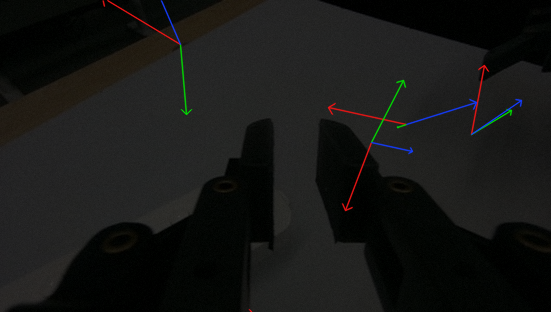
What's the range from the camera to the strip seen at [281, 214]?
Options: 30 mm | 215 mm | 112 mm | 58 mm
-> 215 mm
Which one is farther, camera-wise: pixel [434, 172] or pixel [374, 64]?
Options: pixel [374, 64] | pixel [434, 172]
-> pixel [374, 64]
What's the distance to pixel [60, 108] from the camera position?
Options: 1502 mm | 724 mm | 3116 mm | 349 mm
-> 349 mm
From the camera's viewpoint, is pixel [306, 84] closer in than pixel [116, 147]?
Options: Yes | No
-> No
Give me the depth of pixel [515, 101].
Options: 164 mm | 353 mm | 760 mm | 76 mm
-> 353 mm
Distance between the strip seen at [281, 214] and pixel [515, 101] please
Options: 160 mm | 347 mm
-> 347 mm
